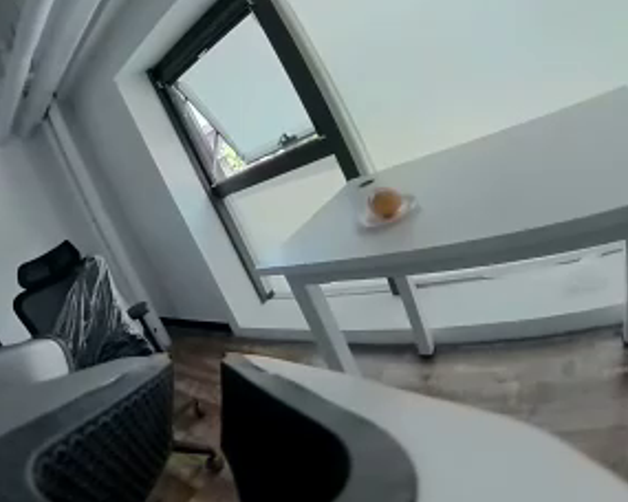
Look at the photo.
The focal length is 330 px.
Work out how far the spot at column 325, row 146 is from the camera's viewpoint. 1.49 metres
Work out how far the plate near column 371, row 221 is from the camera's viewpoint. 0.77 metres
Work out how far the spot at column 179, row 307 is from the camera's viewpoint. 2.33 metres
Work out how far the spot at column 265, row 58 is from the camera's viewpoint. 1.51 metres
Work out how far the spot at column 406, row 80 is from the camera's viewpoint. 1.28 metres
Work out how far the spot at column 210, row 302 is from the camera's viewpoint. 2.07 metres
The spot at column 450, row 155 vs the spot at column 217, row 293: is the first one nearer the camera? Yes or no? yes
